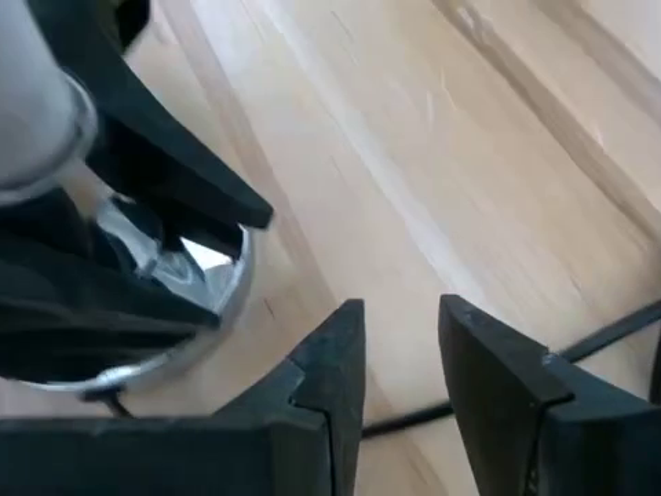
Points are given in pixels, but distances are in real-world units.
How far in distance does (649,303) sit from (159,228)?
0.539 feet

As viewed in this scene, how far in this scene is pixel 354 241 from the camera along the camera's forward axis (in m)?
0.171

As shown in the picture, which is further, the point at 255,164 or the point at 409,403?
the point at 255,164

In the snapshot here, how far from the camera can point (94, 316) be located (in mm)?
106

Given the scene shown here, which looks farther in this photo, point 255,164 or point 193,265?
point 255,164

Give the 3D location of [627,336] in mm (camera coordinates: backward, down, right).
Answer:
(-147, 31, 102)

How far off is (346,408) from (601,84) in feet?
0.615

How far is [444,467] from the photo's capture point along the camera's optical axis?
5.46 inches

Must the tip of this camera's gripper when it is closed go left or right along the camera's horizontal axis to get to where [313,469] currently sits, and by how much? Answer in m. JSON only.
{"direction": "left", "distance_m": 0.020}

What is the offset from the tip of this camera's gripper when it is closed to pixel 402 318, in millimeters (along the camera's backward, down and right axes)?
(-50, 6, 8)

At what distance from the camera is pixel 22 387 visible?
163 mm

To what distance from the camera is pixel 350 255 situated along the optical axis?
0.169 metres

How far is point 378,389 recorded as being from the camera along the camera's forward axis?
5.91 inches

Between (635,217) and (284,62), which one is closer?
(635,217)

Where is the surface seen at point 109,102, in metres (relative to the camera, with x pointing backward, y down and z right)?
(-0.112, -0.035, -0.054)

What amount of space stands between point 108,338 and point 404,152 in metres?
0.126

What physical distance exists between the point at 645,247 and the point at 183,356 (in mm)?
172

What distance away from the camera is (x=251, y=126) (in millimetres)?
196

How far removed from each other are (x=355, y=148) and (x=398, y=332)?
79mm

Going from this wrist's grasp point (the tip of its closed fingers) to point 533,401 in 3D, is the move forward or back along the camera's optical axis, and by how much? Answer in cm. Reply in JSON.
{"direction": "back", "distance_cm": 5.0}

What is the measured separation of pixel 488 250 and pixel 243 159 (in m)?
0.106

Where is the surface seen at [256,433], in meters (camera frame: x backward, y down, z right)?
(-0.035, 0.014, -0.006)

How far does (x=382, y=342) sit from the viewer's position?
0.156 m

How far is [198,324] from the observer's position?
0.415 feet

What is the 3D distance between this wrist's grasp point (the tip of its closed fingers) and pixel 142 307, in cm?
6.3
